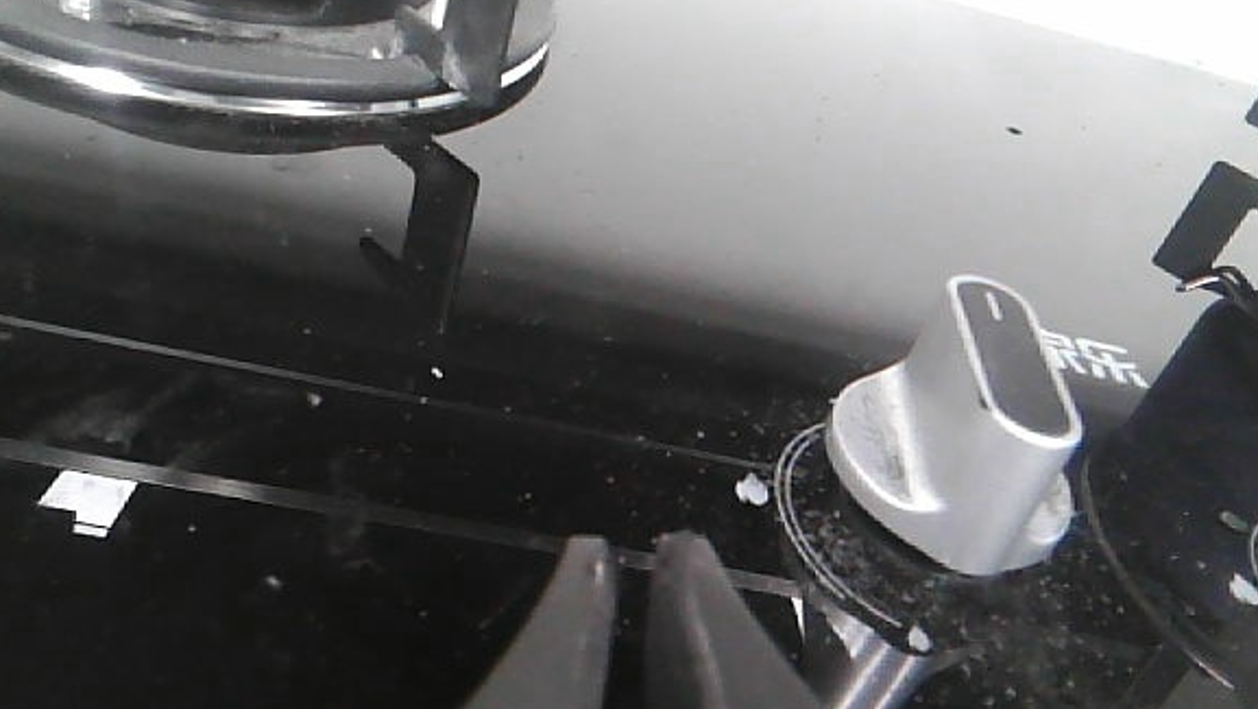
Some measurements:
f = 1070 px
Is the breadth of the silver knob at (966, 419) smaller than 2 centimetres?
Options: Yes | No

No

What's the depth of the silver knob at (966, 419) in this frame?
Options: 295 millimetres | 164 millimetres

164 millimetres

